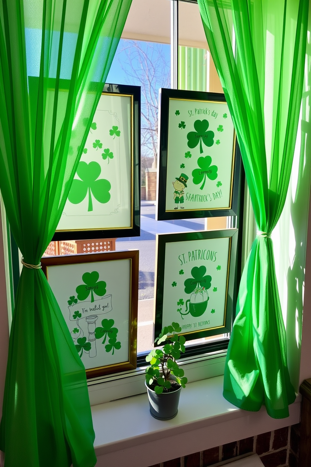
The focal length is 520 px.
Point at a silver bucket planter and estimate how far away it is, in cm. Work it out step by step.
Position in the image: (163, 403)
Edges: (148, 395), (177, 411)
Apparent span = sqrt((177 - 148)^2 + (411 - 395)^2) = 33 px
True span: about 8.0 cm
Distance from the camera = focal length * true span / apparent span = 520 * 8.0 / 33 = 126.1 cm
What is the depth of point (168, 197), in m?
1.314
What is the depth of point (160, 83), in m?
1.298
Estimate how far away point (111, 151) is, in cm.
123.5
